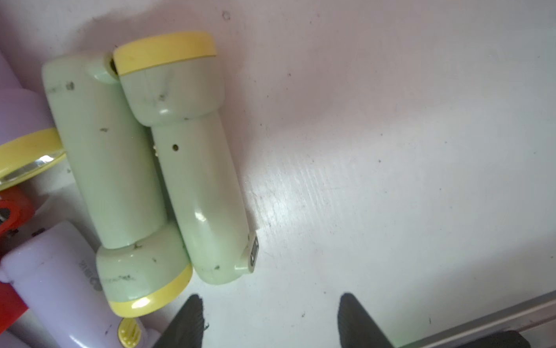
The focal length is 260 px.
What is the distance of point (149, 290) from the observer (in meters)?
0.133

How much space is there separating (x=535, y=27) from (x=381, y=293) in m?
0.189

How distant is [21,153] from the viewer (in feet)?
0.374

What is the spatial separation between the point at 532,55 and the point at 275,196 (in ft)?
0.592

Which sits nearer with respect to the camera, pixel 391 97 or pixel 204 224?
pixel 204 224

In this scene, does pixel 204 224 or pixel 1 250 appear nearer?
pixel 204 224

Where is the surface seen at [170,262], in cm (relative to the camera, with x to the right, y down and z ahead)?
(-5.5, 4.2, 13.8)

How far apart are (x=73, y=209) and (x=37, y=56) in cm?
8.3

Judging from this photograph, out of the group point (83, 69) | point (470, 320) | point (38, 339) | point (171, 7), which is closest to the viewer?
point (83, 69)

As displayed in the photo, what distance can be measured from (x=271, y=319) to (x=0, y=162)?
17.8cm

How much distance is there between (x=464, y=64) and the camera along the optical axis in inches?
6.39

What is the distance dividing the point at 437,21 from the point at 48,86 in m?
0.206

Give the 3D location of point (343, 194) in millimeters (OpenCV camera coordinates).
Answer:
(43, 12, 177)

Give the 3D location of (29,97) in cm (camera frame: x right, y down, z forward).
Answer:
(-11.7, -3.3, 11.9)

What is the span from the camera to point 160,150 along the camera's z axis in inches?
4.88

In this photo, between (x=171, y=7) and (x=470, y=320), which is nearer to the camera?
(x=171, y=7)

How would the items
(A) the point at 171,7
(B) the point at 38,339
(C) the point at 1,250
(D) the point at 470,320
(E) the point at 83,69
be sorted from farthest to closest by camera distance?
(D) the point at 470,320
(B) the point at 38,339
(C) the point at 1,250
(A) the point at 171,7
(E) the point at 83,69

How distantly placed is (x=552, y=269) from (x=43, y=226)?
1.192 ft

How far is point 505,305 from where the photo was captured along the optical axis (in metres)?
0.218

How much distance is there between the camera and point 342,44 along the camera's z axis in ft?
0.495

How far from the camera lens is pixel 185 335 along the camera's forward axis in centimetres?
7.7

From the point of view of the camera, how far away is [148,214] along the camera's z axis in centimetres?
13.5

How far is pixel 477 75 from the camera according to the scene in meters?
0.165
